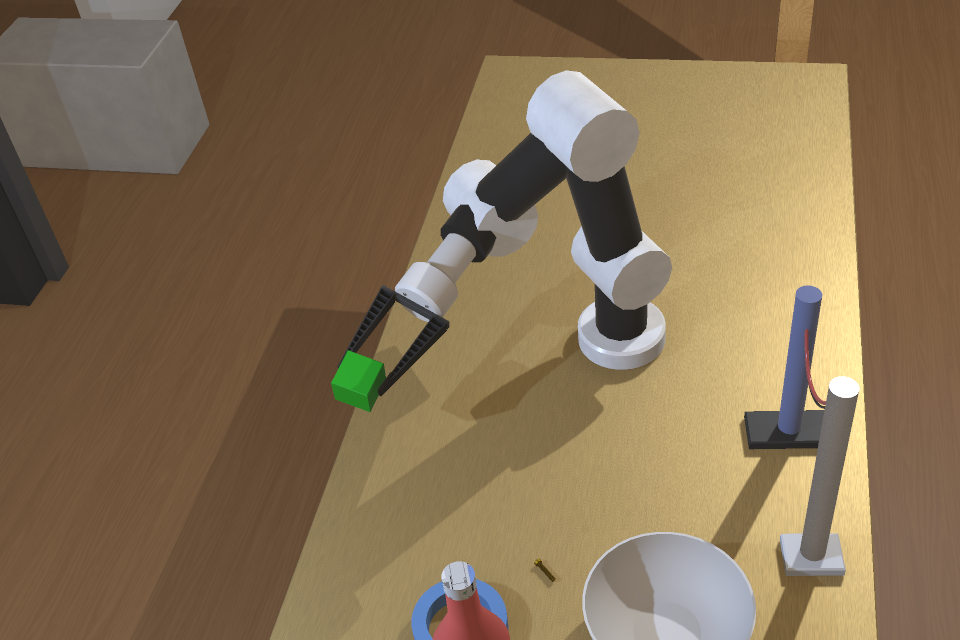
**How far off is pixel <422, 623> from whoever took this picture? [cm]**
About 129 cm.

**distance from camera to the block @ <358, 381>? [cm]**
Its depth is about 139 cm.

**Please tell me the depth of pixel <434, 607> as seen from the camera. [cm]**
Looks like 131 cm.

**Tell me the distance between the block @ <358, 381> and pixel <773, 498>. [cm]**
Close to 53 cm.

